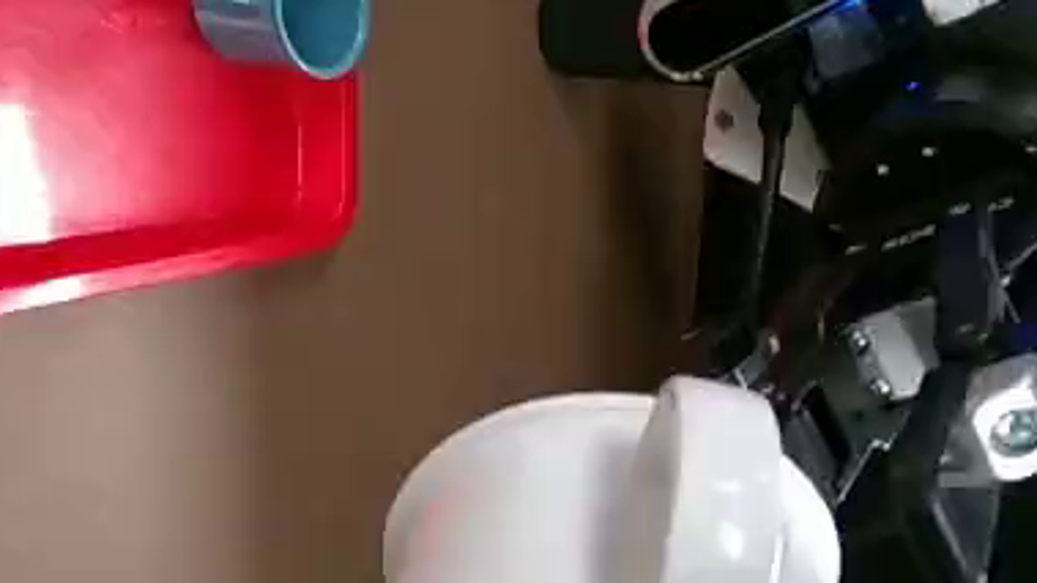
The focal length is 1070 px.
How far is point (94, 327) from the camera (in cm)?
57.5
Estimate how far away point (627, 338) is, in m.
1.233
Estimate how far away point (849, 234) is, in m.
0.286
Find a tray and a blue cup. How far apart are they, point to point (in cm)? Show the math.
Tray: at (17, 132), depth ≈ 52.0 cm
Blue cup: at (280, 4), depth ≈ 57.9 cm
Offset in the image plane ≈ 13.8 cm
Depth offset = 57.9 - 52.0 = 5.9 cm
Distance = √(offset in the image plane² + depth offset²) = √(13.8² + 5.9²) = 15.0 cm
